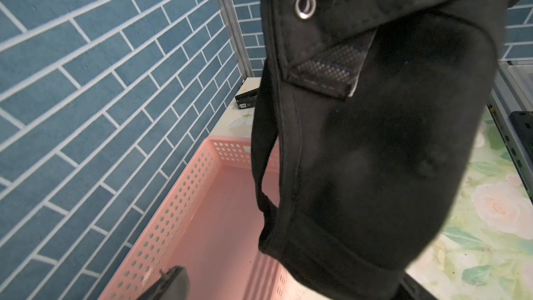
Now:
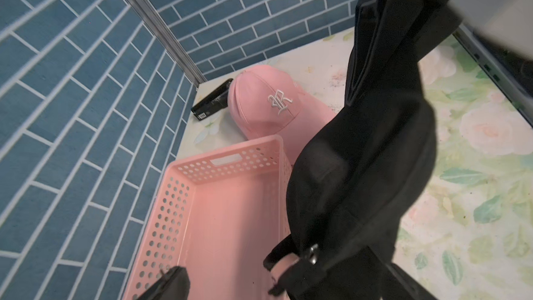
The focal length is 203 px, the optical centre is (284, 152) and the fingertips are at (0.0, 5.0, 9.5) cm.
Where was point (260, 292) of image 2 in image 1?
[254, 271]
